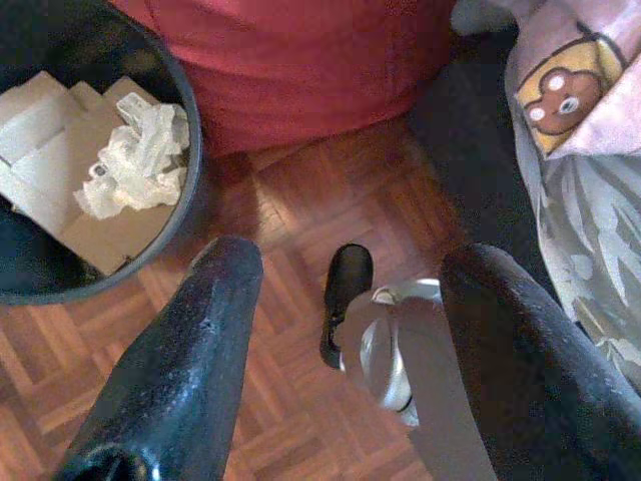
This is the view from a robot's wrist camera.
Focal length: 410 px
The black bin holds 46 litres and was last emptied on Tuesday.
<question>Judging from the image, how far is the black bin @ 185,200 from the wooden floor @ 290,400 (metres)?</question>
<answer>0.392</answer>
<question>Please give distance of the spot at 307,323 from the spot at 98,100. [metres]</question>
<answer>0.429</answer>
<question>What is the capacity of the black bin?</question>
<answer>46 litres</answer>
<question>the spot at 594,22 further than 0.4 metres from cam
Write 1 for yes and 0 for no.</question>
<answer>0</answer>
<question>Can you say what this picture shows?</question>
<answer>It shows a downward view between two dark gripper fingers, with a shiny grey object between them, a wooden floor below, and a bin of cardboard to the left.</answer>
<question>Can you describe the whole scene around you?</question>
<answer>You are looking down at a reddish-brown parquet floor, with your two dark fingers on either side of a shiny grey object. A black bin holding cardboard and crumpled white wrapping is on the left, and red fabric is at the top. On the right are pink fabric with a brown bear face and a grey leaf-patterned sheet.</answer>
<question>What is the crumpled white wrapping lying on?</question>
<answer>Brown cardboard in the bin</answer>
